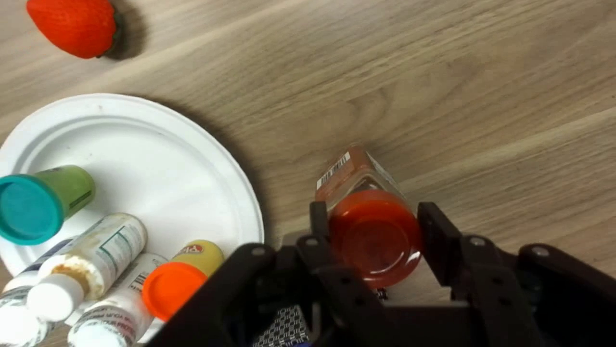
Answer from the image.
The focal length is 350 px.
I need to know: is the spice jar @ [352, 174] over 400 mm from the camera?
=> No.
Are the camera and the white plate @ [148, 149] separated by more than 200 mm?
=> Yes.
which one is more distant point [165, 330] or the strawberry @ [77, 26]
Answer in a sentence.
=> Between point [165, 330] and the strawberry @ [77, 26], the greater distance from the camera belongs to the strawberry @ [77, 26].
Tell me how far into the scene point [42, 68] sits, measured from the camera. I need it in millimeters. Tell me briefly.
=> The camera sees point [42, 68] at a depth of 263 mm.
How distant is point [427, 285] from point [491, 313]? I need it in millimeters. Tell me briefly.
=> Point [491, 313] and point [427, 285] sit about 252 mm from each other.
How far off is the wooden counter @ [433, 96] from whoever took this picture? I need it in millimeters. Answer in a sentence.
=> The z-distance from the camera to the wooden counter @ [433, 96] is 265 mm.
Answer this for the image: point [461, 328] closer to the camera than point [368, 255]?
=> Yes.
